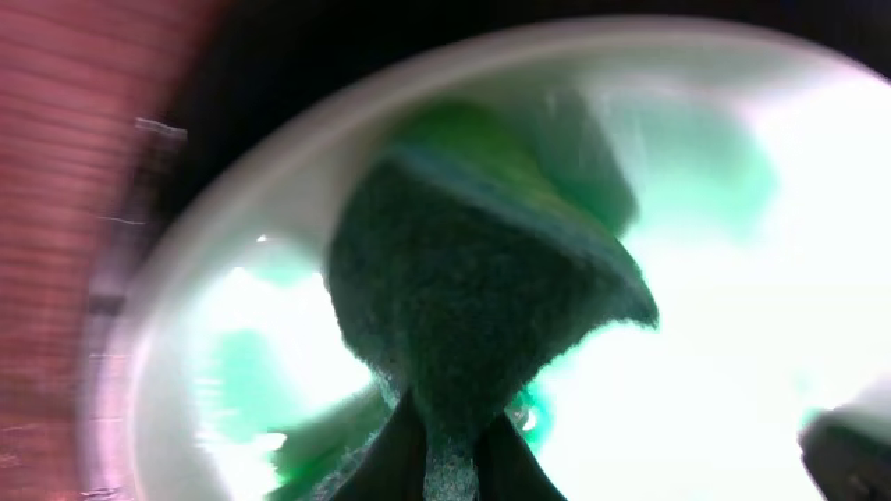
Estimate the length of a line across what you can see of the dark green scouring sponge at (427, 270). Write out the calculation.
Real span ≈ 4.7 cm
Edges: (354, 194), (530, 377)
Span in the image = √((530 − 354)² + (377 − 194)²) = 254 px
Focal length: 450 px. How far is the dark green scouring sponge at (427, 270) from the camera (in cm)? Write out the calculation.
Depth = focal length × real span ÷ span in the image = 450 × 4.7 ÷ 254 = 8.3 cm
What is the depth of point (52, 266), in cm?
9.0
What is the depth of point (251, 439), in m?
0.113
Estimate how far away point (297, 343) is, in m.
0.102
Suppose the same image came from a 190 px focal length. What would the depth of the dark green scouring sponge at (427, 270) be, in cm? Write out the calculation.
Depth = focal length × real span ÷ span in the image = 190 × 4.7 ÷ 254 = 3.5 cm
